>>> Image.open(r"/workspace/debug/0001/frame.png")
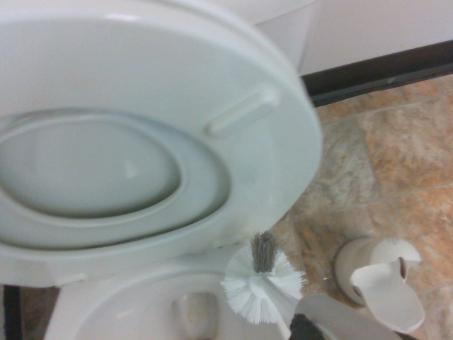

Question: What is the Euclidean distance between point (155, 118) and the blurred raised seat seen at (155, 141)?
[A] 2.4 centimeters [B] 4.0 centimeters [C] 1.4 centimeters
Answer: [B] 4.0 centimeters

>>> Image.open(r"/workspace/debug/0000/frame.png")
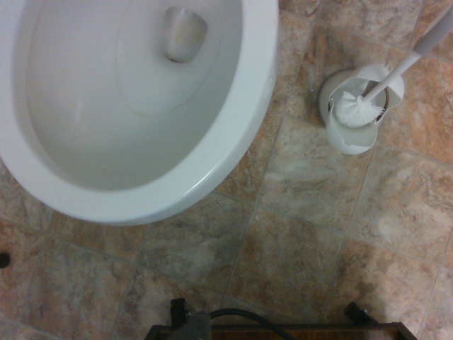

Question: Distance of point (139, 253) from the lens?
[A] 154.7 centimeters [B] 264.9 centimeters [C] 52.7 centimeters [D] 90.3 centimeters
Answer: [D] 90.3 centimeters

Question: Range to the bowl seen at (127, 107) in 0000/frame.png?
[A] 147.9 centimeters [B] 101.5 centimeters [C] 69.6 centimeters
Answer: [C] 69.6 centimeters

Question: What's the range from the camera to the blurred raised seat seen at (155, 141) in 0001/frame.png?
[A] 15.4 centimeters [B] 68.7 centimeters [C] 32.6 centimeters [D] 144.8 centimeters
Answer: [C] 32.6 centimeters

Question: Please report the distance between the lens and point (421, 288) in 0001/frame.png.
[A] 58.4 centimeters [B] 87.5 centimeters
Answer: [B] 87.5 centimeters

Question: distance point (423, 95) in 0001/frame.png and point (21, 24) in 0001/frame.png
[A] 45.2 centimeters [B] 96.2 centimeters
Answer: [B] 96.2 centimeters

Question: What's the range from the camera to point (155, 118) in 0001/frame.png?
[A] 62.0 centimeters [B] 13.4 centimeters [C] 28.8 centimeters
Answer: [C] 28.8 centimeters

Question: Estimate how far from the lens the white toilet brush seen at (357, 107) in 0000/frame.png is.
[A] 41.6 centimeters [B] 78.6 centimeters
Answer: [B] 78.6 centimeters

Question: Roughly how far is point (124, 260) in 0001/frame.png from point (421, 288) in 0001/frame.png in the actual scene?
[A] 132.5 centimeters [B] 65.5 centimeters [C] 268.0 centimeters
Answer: [B] 65.5 centimeters

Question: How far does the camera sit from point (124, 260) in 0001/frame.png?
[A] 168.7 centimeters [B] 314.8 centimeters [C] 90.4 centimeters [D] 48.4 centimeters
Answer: [D] 48.4 centimeters

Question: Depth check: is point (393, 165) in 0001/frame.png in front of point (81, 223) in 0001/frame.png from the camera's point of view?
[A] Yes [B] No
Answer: [B] No

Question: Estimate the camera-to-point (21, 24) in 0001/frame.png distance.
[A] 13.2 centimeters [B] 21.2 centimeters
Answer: [B] 21.2 centimeters

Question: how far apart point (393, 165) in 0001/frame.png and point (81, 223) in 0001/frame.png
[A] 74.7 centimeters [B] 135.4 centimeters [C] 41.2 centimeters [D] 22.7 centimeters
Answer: [A] 74.7 centimeters

